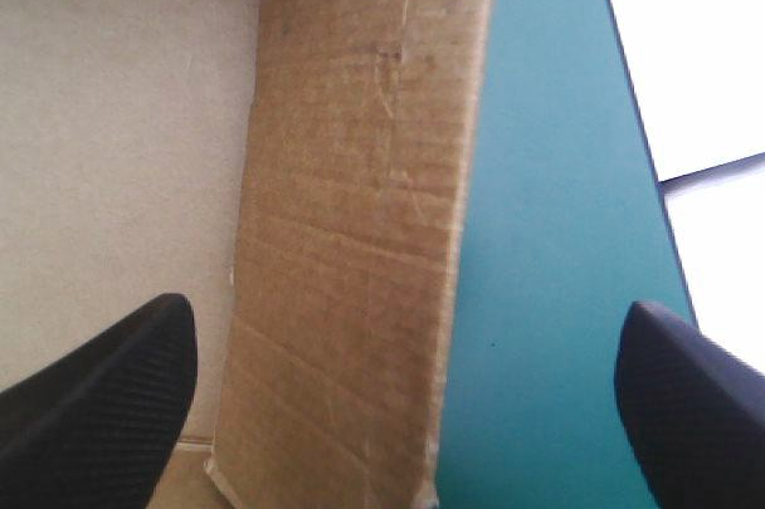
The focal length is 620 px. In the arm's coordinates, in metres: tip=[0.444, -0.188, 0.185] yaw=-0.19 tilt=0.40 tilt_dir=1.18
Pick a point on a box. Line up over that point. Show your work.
Box: pixel (132, 30)
Going straight down, the gripper lands at: (379, 272)
Gap right in the picture: about -0.089 m
Gap up in the picture: about 0.085 m
Picture right, in the arm's axes = (cos(yaw), sin(yaw)) = (cos(-0.19), sin(-0.19)) = (0.982, -0.189)
Picture up, in the arm's axes = (-sin(yaw), cos(yaw)) = (0.189, 0.982)
Move = gap right * picture right + gap up * picture up = -0.089 * (0.982, -0.189) + 0.085 * (0.189, 0.982) = (-0.071, 0.100) m
Goal = tip + move = (0.444, -0.188) + (-0.071, 0.100) = (0.373, -0.088) m
Length of the move = sqrt((-0.071)^2 + 0.100^2) = 0.123 m
Lined up before the move (within 0.02 m)? 0.123 >= 0.02, so no
